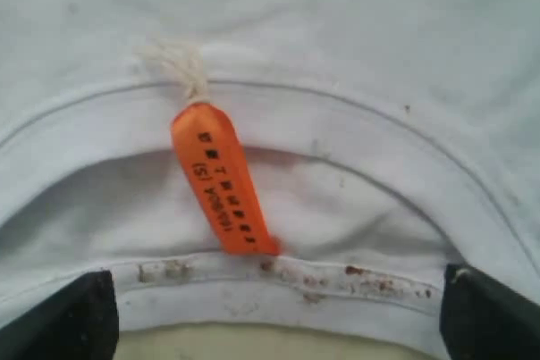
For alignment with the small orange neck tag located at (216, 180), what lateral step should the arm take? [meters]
Close to 0.017 m left.
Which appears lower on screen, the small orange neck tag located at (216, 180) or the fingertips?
The fingertips are lower in the photo.
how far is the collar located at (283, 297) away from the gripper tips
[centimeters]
About 2.8 cm from the collar located at (283, 297).
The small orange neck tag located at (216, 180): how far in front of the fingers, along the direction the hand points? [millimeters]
11 mm more.
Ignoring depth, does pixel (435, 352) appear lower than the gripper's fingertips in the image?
Yes.
